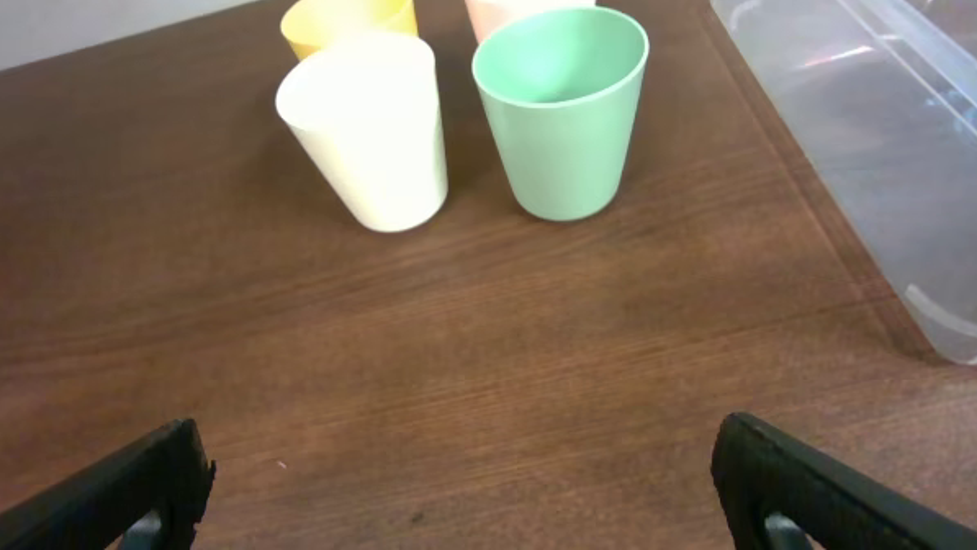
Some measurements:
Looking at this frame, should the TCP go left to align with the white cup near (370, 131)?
Yes
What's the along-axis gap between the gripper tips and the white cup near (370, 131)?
165 mm
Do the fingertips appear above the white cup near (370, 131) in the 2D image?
No
